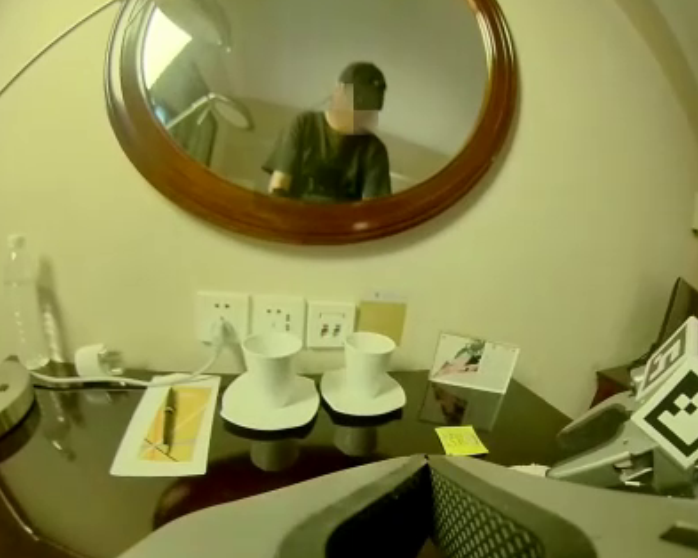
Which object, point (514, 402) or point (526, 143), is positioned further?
point (526, 143)

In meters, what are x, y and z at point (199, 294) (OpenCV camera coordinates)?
(-0.252, 0.020, 0.451)

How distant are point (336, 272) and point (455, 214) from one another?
27.0 cm

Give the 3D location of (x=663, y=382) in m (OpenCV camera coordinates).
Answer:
(0.204, 0.064, 0.090)

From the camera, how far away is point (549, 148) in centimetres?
54.0

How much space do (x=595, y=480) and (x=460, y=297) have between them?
0.454m

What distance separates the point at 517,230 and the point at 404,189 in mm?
314

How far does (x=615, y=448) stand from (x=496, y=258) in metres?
0.495

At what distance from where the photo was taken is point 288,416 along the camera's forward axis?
0.358 meters

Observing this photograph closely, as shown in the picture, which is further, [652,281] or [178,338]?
[652,281]

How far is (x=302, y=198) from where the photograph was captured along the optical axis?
0.447 m

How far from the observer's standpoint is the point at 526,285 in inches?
23.27

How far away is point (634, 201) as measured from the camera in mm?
656

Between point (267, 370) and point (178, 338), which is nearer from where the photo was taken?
point (267, 370)

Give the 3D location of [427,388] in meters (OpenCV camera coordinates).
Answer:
(0.146, 0.214, 0.479)

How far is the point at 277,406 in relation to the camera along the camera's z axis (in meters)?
0.374

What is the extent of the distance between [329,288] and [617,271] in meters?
1.035

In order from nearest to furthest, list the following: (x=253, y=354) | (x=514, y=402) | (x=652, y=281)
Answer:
(x=253, y=354)
(x=514, y=402)
(x=652, y=281)

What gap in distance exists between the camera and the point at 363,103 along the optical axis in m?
0.445

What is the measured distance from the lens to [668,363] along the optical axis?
0.099 metres

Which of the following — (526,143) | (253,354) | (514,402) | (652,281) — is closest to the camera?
(253,354)

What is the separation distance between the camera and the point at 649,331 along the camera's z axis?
0.858 meters

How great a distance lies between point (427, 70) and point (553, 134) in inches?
15.06
